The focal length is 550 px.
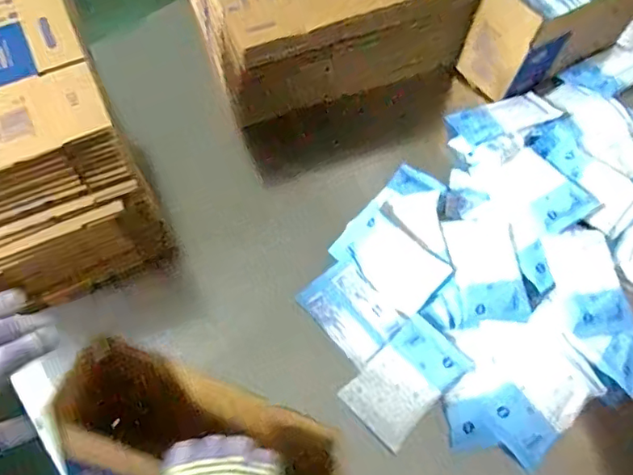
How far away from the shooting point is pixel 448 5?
30.54 inches

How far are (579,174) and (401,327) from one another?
0.34 m

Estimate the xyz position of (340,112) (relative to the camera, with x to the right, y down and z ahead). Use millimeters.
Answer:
(40, -209, 918)

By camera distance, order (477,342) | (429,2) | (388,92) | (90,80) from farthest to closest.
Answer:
1. (388,92)
2. (429,2)
3. (477,342)
4. (90,80)

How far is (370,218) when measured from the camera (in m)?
0.70

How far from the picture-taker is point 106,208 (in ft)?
1.95

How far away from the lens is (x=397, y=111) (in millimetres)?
927

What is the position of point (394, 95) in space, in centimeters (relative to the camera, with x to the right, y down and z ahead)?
(13.0, -23.6, 91.3)

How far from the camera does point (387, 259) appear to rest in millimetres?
685

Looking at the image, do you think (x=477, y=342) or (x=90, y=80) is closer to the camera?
(x=90, y=80)

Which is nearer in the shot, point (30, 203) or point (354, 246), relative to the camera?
point (30, 203)

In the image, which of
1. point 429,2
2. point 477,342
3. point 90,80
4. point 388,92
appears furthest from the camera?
point 388,92

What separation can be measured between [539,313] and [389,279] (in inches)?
7.26

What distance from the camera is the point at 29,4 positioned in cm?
60.3

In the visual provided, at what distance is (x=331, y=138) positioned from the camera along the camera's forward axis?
94.0cm

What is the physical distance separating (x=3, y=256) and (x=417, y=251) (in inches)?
18.22

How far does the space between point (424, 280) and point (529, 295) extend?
13.4 cm

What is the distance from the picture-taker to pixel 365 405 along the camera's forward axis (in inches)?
24.53

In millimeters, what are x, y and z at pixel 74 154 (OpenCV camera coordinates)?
(-236, -81, 535)

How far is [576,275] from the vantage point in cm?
68.3

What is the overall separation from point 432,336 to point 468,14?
469mm

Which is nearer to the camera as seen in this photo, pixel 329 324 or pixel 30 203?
pixel 30 203

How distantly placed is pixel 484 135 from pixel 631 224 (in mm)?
229
